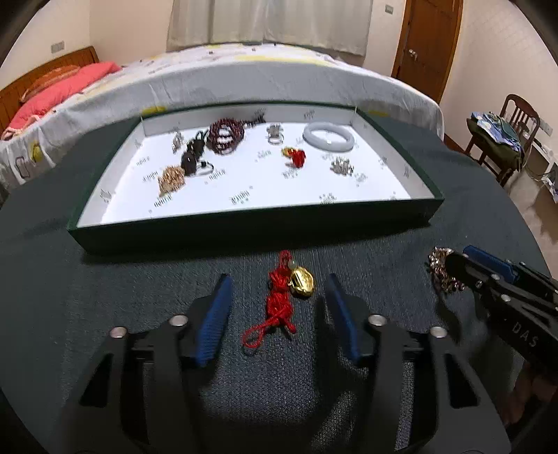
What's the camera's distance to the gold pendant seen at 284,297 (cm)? Approximately 12.0 centimeters.
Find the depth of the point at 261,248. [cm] About 15.1 centimeters from the camera.
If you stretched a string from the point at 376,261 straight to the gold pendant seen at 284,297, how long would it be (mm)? About 77 millimeters apart.
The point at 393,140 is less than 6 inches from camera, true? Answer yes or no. No.
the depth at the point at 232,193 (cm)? Approximately 18.2 centimeters.
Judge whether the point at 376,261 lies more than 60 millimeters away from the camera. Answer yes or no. Yes.
